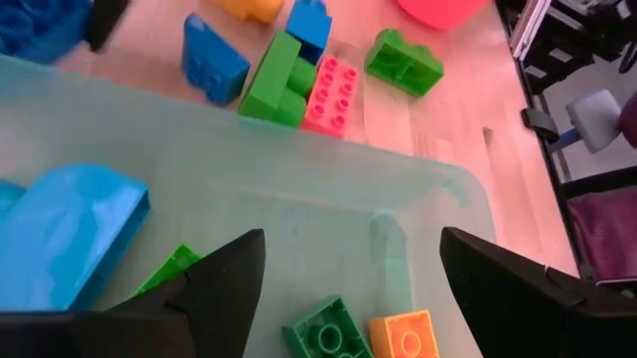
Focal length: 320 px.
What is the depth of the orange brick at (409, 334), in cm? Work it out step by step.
Actual size ≈ 3.8 cm
Edge pixels: (368, 334), (434, 334)
Size in the image = 434 − 368 = 66 px
Distance from the camera = focal length × actual size ÷ size in the image = 320 × 3.8 ÷ 66 = 18.4 cm
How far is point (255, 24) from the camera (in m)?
0.256
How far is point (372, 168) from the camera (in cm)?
18.0
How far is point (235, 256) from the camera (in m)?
0.083
